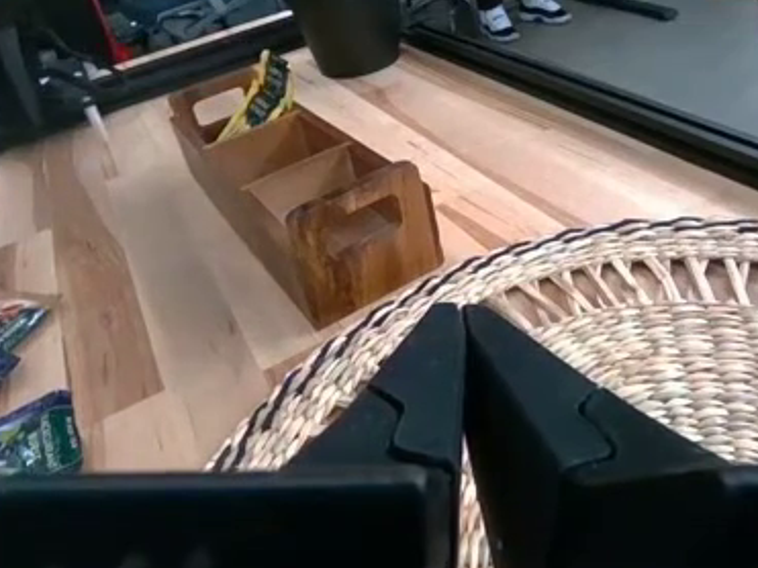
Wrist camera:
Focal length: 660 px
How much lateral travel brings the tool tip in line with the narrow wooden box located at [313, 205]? 5.5 cm left
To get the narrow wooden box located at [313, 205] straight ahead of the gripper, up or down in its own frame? Down
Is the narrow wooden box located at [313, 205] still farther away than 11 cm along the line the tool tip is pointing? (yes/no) Yes
